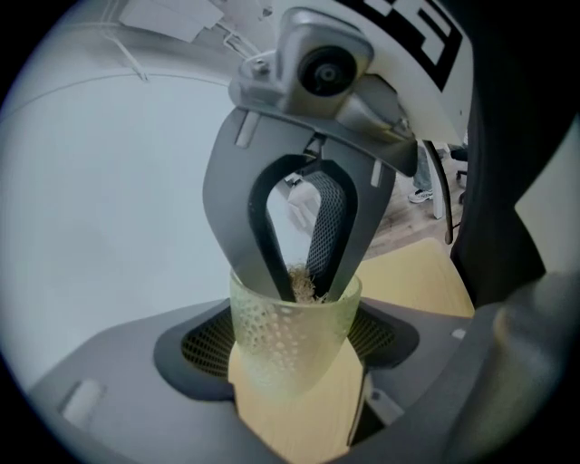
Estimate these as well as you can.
<question>What distance is the spot at pixel 371,275 from the camera at in cm?</question>
<answer>The spot at pixel 371,275 sits about 25.5 cm away.</answer>
<question>Tell me if the spot at pixel 291,236 is beyond 130 cm from the camera. Yes or no?</question>
<answer>No.</answer>
<question>How distant is the spot at pixel 169,257 from the spot at pixel 377,297 in cm?</question>
<answer>That's roughly 55.0 cm.</answer>
<question>How far is the spot at pixel 183,127 beyond the spot at pixel 169,257 as seen from the camera in cm?</question>
<answer>16.4 cm more distance.</answer>
<question>As seen in the photo, which lies farther from the camera: the spot at pixel 178,228 or the spot at pixel 362,263?</question>
<answer>That's the spot at pixel 178,228.</answer>
<question>Quick one: depth of the spot at pixel 377,297 in cm?</question>
<answer>I'd estimate 21.8 cm.</answer>
